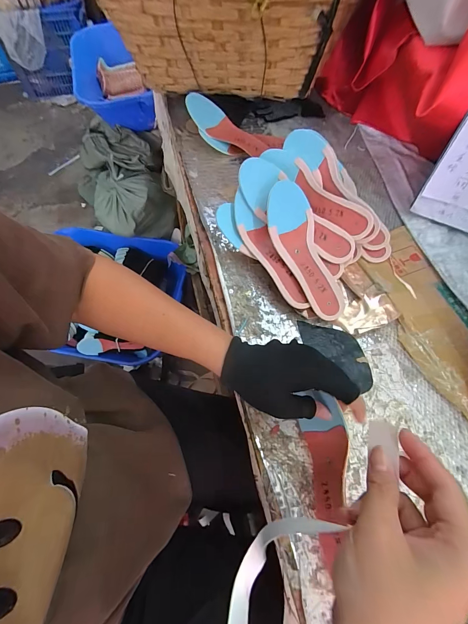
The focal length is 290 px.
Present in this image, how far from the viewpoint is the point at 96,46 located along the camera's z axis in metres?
1.220

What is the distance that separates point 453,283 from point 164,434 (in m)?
0.477

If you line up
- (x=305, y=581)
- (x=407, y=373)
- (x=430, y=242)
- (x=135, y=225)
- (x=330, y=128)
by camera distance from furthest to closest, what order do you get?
(x=135, y=225)
(x=330, y=128)
(x=430, y=242)
(x=407, y=373)
(x=305, y=581)

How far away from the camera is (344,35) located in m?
0.593

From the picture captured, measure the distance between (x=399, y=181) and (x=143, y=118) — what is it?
3.029ft

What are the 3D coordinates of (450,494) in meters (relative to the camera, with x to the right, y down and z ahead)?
(0.139, 0.117, 0.188)

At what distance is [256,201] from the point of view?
0.443 meters

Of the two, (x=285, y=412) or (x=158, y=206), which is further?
(x=158, y=206)

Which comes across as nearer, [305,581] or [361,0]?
[305,581]

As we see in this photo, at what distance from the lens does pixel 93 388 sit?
38.6cm

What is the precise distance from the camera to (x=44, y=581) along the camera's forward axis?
0.203 meters

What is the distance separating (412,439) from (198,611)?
0.325 meters

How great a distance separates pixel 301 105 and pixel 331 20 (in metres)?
0.162

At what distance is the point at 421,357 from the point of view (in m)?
0.399

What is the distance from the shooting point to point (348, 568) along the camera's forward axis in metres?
0.173

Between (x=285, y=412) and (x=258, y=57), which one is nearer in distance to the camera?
(x=285, y=412)

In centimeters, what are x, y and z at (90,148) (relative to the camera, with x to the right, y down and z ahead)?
(-58.1, -66.4, 118.2)

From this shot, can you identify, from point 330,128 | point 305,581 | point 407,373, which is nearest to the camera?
point 305,581

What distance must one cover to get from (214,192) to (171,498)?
49.1cm

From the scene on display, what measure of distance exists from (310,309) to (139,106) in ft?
3.307

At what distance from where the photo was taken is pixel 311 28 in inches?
18.67

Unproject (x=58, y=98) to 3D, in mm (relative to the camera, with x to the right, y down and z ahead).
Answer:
(-1210, -1478, 2013)

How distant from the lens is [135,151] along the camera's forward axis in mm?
1124
